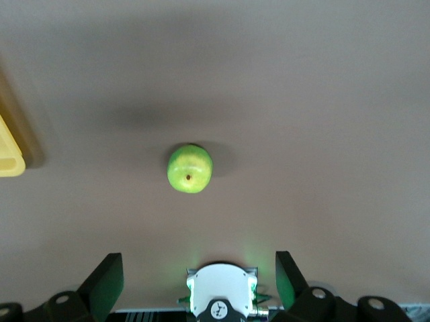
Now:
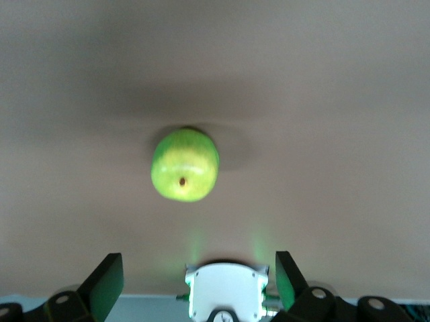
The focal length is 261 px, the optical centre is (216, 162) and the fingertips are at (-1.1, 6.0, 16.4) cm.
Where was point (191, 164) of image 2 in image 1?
[194, 164]
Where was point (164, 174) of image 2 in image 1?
[177, 172]
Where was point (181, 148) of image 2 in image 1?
[188, 154]
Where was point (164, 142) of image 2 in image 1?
[176, 152]
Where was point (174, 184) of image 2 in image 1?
[183, 178]
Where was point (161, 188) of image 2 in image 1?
[174, 182]
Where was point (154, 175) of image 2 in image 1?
[170, 173]
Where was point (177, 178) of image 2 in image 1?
[185, 174]
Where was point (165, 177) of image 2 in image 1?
[177, 174]
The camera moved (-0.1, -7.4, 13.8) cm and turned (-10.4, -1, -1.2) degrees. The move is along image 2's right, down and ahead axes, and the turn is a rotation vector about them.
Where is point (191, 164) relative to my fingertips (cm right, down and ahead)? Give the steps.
Same point in image 1: (194, 164)
Lens distortion: small
With the camera's turn undone = (194, 164) rotated by (10.4, 1, 1.2) degrees = (199, 116)
Parallax in y = 116 − 164 = -48 px
Pixels from centre = 116 − 162 = -46 px
Depth = (focal length × move down − pixels from centre × move ahead) / parallax = (261 × (-7.4) − (-46) × 13.8) / (-48) = (-1931.4 − (-634.8)) / (-48) = -1296.6 / (-48) = 27.0 cm
Right of the camera = (x − centre x) × depth / focal length = (191 − 216) × 27.0 / 261 = -2.6 cm
Down from the camera = (y − centre y) × depth / focal length = (164 − 162) × 27.0 / 261 = 0.2 cm
From the fingertips = (right, down, depth) − fingertips = (-2.6, 0.2, 27.0) − (-1.1, 6.0, 16.4) = (-1.5, -5.8, 10.6) cm
If I closed now, would that point be between the fingertips? no
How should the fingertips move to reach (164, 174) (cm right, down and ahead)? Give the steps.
Same point in image 1: (177, 172)
Lens distortion: small
With the camera's turn undone = (177, 172) rotated by (10.4, 1, 1.2) degrees = (182, 124)
Parallax in y = 124 − 174 = -50 px
Pixels from centre = 124 − 162 = -38 px
Depth = (focal length × move down − pixels from centre × move ahead) / parallax = (261 × (-7.4) − (-38) × 13.8) / (-50) = (-1931.4 − (-524.4)) / (-50) = -1407 / (-50) = 28.1 cm
Right of the camera = (x − centre x) × depth / focal length = (164 − 216) × 28.1 / 261 = -5.6 cm
Down from the camera = (y − centre y) × depth / focal length = (174 − 162) × 28.1 / 261 = 1.3 cm
From the fingertips = (right, down, depth) − fingertips = (-5.6, 1.3, 28.1) − (-1.1, 6.0, 16.4) = (-4.5, -4.7, 11.7) cm
If I closed now, would that point be between the fingertips? no
